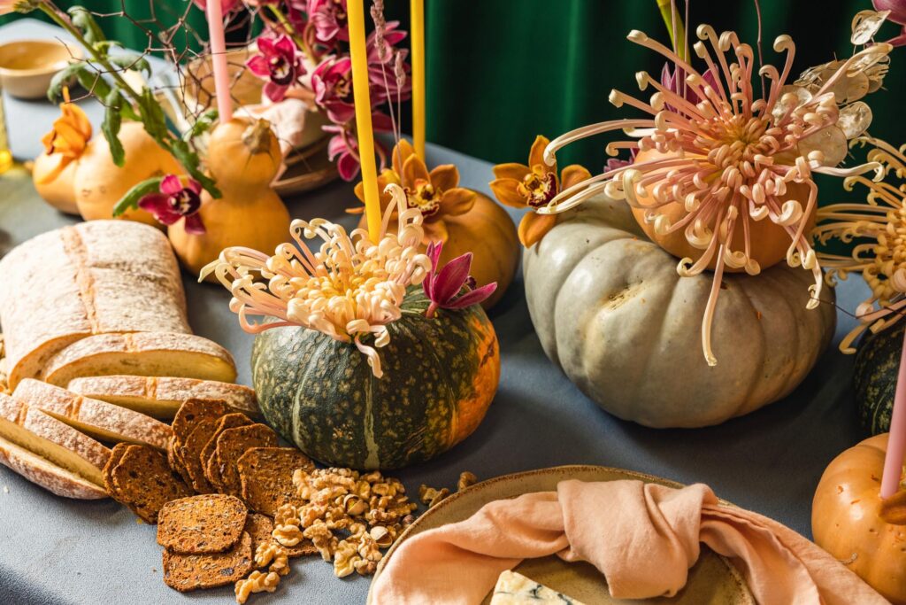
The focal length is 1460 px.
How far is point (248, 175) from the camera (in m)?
0.910
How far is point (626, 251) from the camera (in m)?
0.808
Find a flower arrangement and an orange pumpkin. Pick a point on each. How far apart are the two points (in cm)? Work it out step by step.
Flower arrangement: at (733, 152), depth ≈ 75.0 cm
Orange pumpkin: at (759, 230), depth ≈ 77.5 cm
Difference across the image ≈ 4.3 cm
Depth difference = 77.5 - 75.0 = 2.5 cm
Distance = √(difference across the image² + depth difference²) = √(4.3² + 2.5²) = 5.0 cm
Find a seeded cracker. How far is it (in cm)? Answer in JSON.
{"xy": [209, 567], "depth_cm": 74.8}
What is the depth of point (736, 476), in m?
0.813
